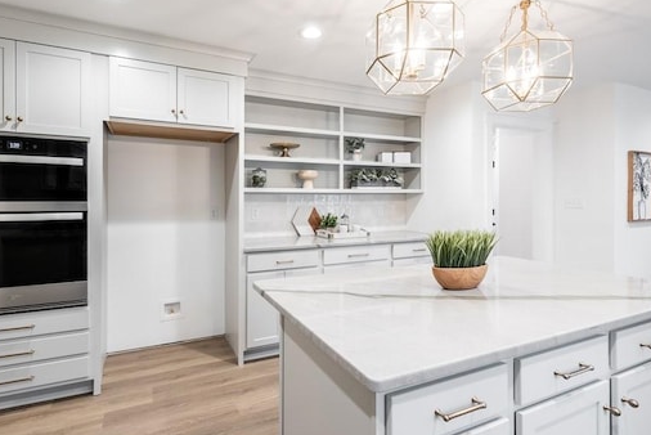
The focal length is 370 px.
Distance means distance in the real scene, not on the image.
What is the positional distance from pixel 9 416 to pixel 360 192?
312 cm

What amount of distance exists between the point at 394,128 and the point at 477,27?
5.86 ft

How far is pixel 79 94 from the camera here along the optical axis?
2208 mm

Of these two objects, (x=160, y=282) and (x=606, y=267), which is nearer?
(x=160, y=282)

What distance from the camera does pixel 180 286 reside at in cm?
322

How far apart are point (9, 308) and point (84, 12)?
184cm

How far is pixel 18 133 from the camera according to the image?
2.04 m

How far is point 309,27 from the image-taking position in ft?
7.93

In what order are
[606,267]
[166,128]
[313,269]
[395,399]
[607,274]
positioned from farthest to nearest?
[606,267]
[313,269]
[166,128]
[607,274]
[395,399]

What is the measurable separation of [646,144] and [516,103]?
3559 mm

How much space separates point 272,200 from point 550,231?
318 centimetres

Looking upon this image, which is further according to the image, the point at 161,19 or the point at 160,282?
the point at 160,282

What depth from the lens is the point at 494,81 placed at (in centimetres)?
194

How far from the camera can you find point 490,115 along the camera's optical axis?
3768mm

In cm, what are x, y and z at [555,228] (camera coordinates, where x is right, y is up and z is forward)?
(257, -11, 443)

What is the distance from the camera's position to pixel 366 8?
219cm

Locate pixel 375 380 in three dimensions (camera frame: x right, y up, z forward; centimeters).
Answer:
(11, -36, 85)

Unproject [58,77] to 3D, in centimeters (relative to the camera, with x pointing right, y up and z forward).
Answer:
(-167, 87, 214)

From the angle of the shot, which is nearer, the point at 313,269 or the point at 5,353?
the point at 5,353

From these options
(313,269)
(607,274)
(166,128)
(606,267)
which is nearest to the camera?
(607,274)

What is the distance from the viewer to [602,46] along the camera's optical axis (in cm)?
297

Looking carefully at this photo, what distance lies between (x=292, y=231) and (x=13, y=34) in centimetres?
257

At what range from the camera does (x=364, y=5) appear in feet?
7.10
